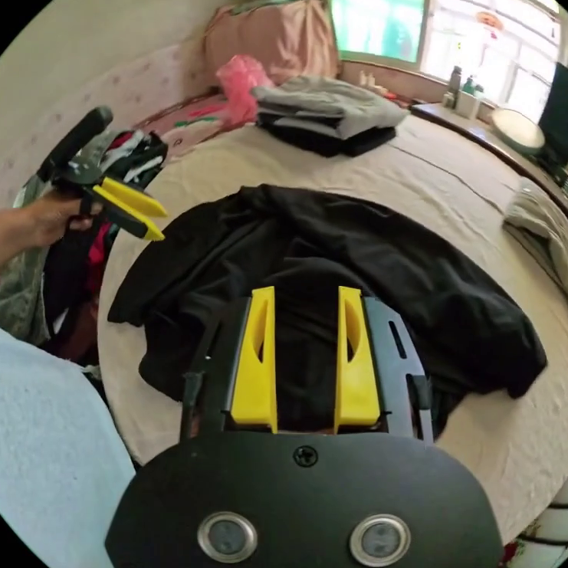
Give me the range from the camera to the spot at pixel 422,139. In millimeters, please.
Approx. 531 millimeters.
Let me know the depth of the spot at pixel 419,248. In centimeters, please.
Approx. 28.2 centimeters.
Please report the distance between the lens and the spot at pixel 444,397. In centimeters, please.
Approx. 18.3 centimeters.
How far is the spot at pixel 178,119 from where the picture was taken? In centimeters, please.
Approx. 122.8 centimeters.
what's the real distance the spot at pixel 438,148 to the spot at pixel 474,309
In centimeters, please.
Approx. 62.8 centimeters.
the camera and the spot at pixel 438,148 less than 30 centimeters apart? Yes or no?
No.
